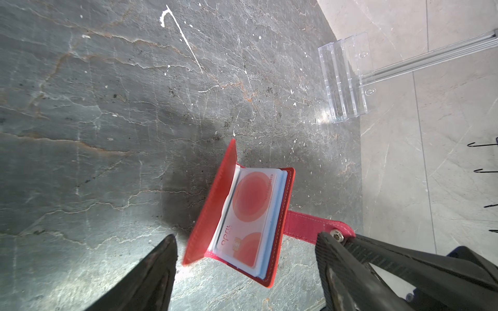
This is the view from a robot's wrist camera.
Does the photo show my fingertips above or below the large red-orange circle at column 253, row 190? below
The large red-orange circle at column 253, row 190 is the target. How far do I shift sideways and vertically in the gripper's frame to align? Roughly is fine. 1cm right; 3cm down
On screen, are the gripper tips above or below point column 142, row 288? above
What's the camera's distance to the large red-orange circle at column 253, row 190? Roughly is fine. 18cm
